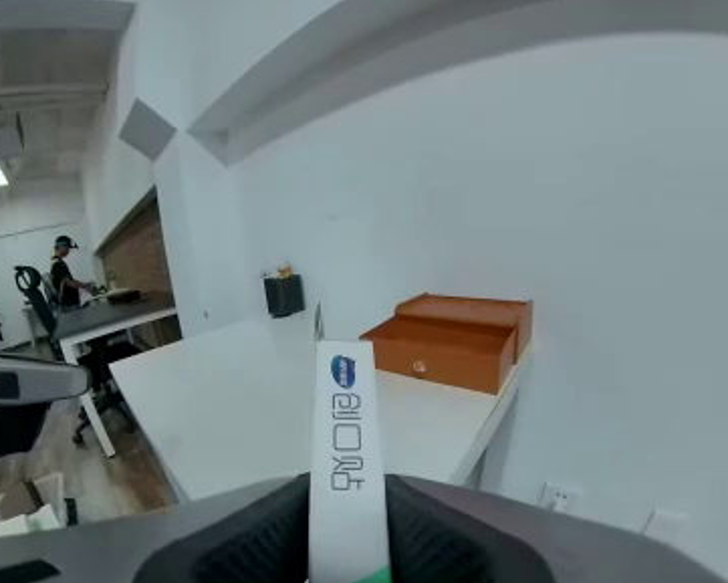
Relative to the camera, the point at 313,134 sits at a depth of 910mm.
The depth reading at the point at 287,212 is 1056mm.
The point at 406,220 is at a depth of 775mm.
